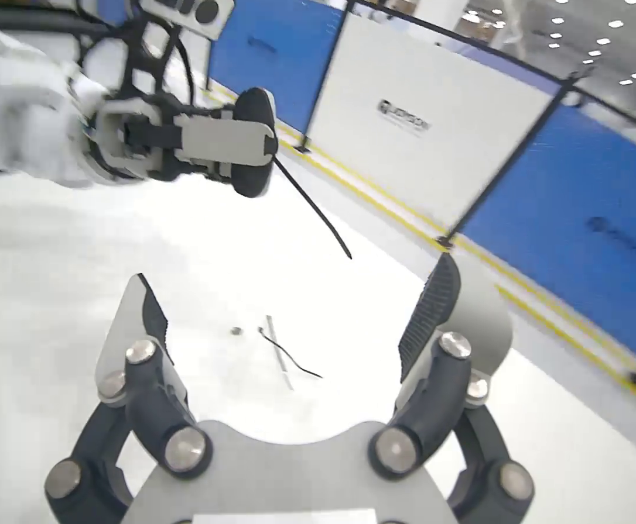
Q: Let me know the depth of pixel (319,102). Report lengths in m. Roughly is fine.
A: 1.7
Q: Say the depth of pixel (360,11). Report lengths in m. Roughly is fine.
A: 1.4
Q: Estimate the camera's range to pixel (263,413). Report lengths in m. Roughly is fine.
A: 0.3
